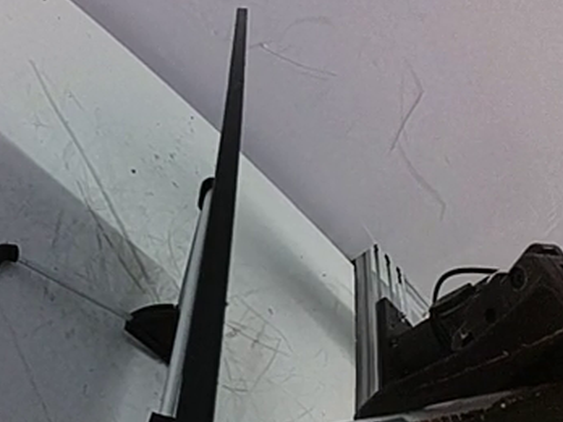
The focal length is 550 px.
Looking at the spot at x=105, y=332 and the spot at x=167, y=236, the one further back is the spot at x=167, y=236.
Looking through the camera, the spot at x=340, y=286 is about 66.3 cm away.
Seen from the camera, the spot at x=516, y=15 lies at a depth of 60.6 cm.
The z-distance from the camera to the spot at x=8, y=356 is 26.5 cm.
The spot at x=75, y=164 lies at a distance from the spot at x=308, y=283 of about 29.2 cm.
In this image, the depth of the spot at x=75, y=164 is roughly 41.5 cm.
